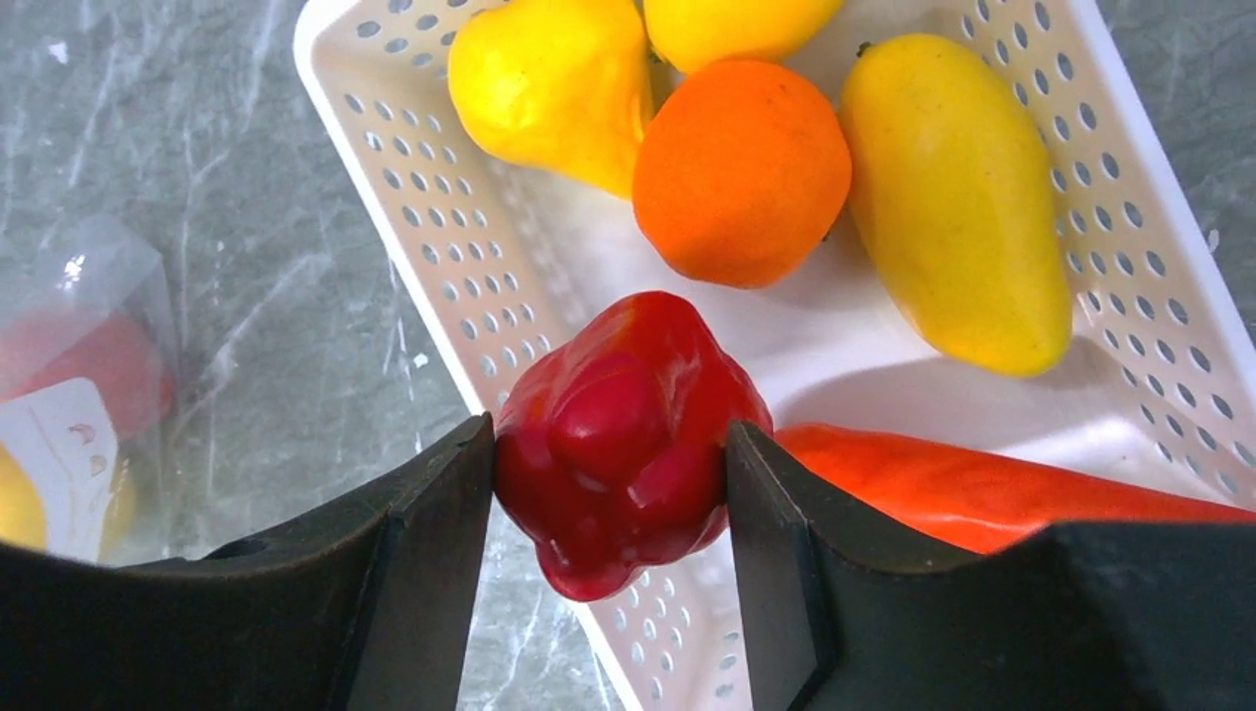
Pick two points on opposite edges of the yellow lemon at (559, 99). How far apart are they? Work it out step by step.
True size ≈ 7.2 cm
Edges: (452, 99), (652, 99)
Apparent size = 652 − 452 = 200 px
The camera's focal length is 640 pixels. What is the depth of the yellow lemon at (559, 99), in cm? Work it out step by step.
Distance = focal length × true size / apparent size = 640 × 7.2 / 200 = 23.0 cm
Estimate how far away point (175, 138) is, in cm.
33.0
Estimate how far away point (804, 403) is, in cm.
27.1
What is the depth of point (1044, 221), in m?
0.191
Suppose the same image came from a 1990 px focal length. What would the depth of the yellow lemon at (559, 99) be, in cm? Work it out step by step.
Distance = focal length × true size / apparent size = 1990 × 7.2 / 200 = 71.6 cm
